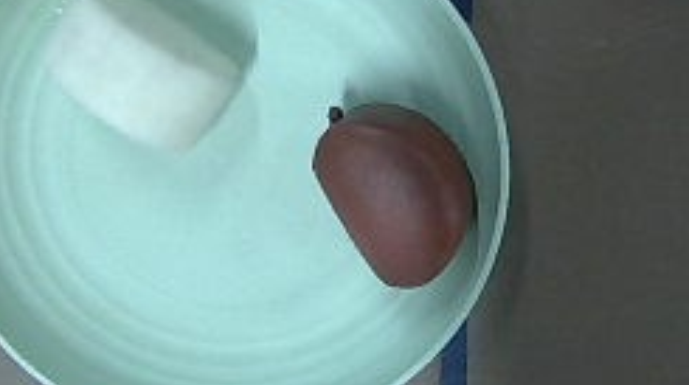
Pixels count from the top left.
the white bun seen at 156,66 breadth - 1.7in
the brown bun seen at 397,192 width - 1.9in
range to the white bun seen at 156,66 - 17.0in
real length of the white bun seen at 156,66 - 2.5in
